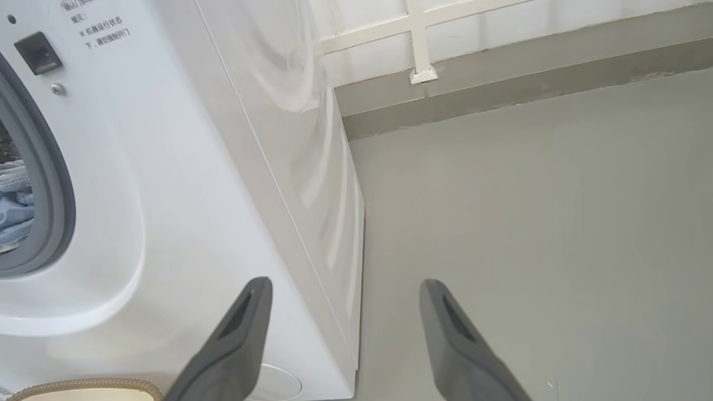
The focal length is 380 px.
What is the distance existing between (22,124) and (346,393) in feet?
1.234

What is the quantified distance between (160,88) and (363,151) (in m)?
0.715

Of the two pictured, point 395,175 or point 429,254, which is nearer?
point 429,254

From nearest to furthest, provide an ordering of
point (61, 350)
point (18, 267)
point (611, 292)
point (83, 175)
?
1. point (83, 175)
2. point (18, 267)
3. point (61, 350)
4. point (611, 292)

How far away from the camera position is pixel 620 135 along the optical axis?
0.706 metres

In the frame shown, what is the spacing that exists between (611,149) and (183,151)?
722 millimetres

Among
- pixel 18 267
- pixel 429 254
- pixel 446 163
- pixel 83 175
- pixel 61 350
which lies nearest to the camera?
pixel 83 175

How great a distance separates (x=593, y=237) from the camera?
1.740 feet

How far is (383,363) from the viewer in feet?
1.477

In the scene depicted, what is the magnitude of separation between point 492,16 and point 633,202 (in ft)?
1.947

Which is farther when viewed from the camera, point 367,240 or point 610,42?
point 610,42

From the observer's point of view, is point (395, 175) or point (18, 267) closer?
point (18, 267)

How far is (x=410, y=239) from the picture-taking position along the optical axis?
61.7 centimetres

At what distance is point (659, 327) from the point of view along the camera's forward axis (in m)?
0.406

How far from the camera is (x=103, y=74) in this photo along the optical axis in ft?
0.650

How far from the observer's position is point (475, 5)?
863mm

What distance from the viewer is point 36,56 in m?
0.208

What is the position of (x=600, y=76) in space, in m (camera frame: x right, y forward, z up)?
(0.530, 0.846, 0.269)

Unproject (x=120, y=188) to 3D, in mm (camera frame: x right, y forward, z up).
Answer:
(-170, 257, 9)

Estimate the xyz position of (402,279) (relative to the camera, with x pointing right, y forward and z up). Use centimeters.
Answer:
(6.9, 55.3, -11.9)

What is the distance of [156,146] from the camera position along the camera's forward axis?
0.224 metres

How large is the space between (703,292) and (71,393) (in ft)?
2.438

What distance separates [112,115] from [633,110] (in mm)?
891
